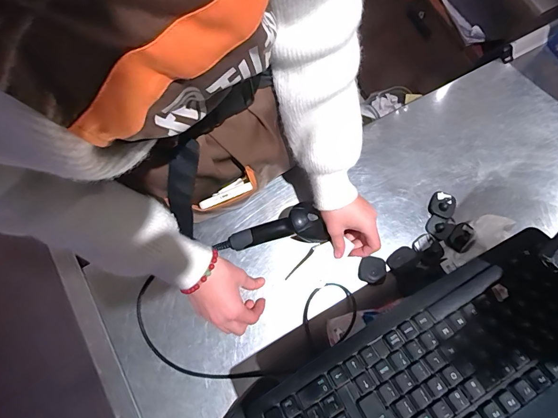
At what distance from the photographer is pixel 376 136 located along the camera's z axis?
630 millimetres

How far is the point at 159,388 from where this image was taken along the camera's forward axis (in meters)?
0.529

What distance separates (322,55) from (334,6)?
0.049 meters

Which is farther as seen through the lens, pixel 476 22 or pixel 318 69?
pixel 476 22

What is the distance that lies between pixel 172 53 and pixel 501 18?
2.856ft

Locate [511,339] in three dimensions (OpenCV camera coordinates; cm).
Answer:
(23.2, 13.0, 33.7)

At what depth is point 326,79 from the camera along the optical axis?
416 millimetres

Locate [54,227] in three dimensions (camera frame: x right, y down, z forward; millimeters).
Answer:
(-233, 20, 396)

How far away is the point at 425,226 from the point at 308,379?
329 millimetres

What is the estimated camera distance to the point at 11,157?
24.3cm

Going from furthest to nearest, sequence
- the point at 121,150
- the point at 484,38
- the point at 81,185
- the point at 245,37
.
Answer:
the point at 484,38
the point at 81,185
the point at 121,150
the point at 245,37

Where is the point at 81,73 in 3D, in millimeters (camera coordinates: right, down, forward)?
(-110, -76, 211)

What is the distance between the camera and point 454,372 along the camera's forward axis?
0.334 meters

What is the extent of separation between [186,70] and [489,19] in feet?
2.903

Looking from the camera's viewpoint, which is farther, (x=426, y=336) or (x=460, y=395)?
(x=426, y=336)

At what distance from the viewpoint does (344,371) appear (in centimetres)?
36.1

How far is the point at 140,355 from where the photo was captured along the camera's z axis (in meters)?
0.543

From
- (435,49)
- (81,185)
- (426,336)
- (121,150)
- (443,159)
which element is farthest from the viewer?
(435,49)

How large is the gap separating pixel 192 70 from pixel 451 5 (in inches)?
37.40

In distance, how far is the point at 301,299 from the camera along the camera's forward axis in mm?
568

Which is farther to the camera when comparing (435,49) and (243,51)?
(435,49)

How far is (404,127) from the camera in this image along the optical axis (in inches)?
24.96

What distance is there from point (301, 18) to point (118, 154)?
0.226 metres
